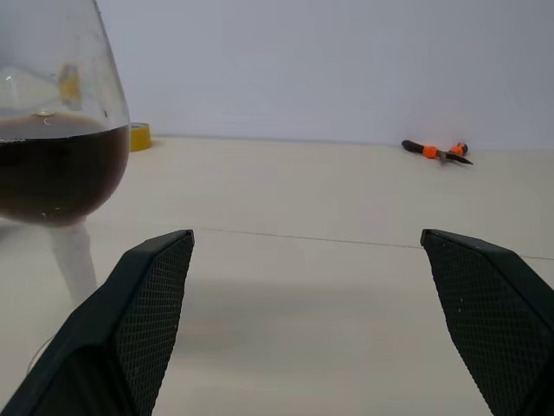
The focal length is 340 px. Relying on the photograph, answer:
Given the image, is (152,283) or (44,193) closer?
(152,283)

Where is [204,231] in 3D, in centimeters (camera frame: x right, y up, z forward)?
(-7.0, -2.3, 34.5)

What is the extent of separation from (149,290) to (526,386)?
7.3cm

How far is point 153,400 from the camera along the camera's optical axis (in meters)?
0.07

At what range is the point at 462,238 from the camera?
8.8cm

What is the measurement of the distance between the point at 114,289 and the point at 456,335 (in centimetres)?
8.0

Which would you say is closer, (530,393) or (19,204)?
(530,393)

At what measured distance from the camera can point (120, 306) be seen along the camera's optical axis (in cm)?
6.1

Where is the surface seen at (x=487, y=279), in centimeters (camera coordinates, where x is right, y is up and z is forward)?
(4.6, -1.5, 7.3)

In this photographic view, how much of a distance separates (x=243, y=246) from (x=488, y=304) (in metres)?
0.26

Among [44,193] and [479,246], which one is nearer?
[479,246]

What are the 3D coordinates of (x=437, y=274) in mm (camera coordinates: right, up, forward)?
(46, -18, 95)

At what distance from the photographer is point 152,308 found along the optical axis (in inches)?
2.79

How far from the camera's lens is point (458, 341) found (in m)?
0.08

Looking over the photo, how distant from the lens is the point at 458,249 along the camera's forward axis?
8.4 cm

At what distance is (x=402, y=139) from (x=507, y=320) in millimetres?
620

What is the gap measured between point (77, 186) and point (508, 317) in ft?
0.49

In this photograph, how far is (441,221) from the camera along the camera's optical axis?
0.38 meters

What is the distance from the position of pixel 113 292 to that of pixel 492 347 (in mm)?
77

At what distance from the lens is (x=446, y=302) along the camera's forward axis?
0.295 feet

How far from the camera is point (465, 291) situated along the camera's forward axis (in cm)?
8.1
